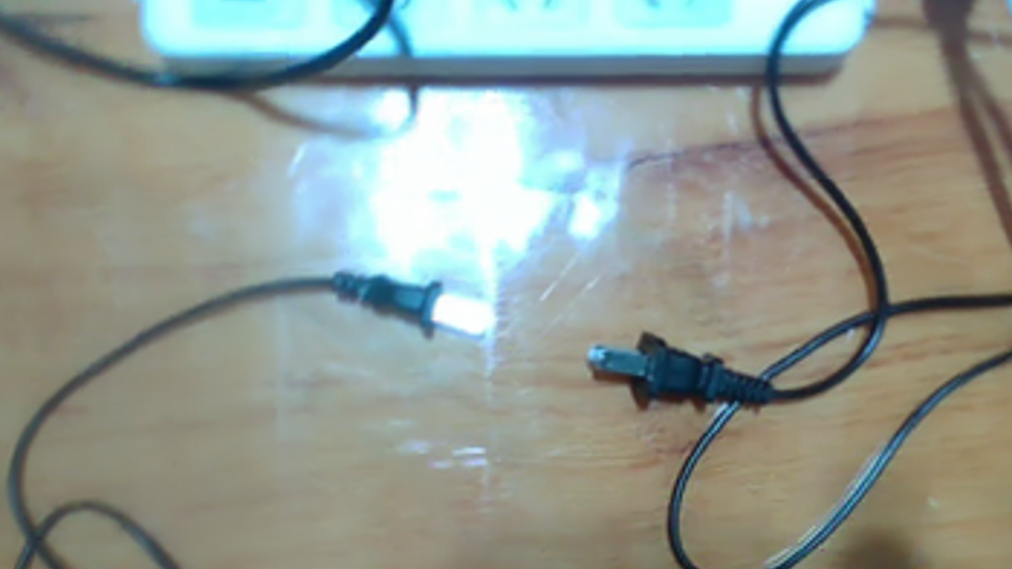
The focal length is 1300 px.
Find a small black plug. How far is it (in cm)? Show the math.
Position in the image: (672, 376)
Endpoints: (594, 350), (744, 404)
Size in the image = √((744 - 594)² + (404 - 350)²) = 159 px
Real size ≈ 5.1 cm
Depth = focal length · real size / size in the image = 1300 · 5.1 / 159 = 41.7 cm
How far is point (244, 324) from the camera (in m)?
0.426
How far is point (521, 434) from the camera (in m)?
0.427
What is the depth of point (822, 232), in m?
0.422
